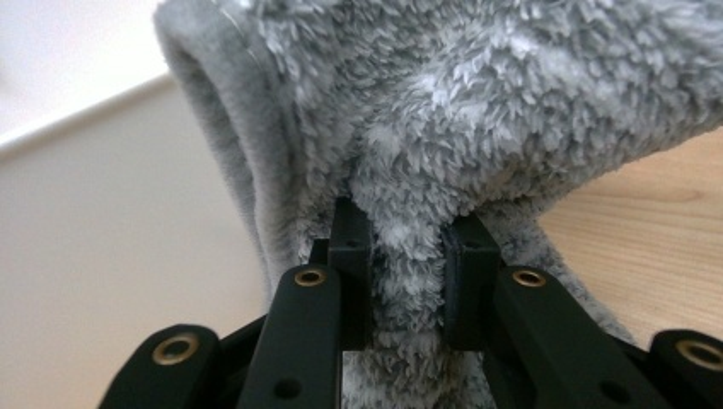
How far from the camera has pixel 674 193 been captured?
18.3 cm

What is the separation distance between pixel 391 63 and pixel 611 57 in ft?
0.14

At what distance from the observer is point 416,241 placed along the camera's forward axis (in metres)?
0.08

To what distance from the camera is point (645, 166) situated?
0.20 meters

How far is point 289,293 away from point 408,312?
0.098 ft

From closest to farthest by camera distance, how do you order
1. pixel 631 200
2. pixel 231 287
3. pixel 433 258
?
1. pixel 433 258
2. pixel 631 200
3. pixel 231 287

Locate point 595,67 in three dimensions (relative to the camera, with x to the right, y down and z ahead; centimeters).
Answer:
(4.5, -2.6, 7.0)

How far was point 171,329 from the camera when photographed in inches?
2.45

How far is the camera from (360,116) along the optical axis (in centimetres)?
8.5

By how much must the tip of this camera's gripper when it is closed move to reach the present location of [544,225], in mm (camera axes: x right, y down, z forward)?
(87, 2, 78)

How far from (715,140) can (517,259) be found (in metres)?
0.18

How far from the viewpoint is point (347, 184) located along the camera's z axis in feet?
0.30

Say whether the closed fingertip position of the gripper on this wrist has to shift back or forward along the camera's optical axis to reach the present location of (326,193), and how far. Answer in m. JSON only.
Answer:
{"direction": "back", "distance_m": 0.020}

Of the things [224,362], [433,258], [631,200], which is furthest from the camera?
[631,200]

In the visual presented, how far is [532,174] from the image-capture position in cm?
8.3

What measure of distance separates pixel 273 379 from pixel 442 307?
4.6 centimetres

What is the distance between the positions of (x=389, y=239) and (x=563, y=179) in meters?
0.04

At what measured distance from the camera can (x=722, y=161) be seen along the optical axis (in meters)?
0.19

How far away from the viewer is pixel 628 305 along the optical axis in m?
0.16

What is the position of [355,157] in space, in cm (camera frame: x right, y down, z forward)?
(-0.1, -1.2, 8.9)

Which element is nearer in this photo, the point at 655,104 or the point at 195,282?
the point at 655,104

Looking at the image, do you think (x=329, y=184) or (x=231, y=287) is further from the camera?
(x=231, y=287)

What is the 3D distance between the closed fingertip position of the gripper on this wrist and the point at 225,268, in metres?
0.15

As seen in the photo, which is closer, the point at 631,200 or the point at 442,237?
the point at 442,237

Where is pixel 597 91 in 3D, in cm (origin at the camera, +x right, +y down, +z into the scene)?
(4.5, -2.2, 7.0)

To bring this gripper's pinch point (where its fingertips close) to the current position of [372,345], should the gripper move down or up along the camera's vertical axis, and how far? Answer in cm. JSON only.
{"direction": "down", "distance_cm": 2.4}

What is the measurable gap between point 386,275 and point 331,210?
0.073ft
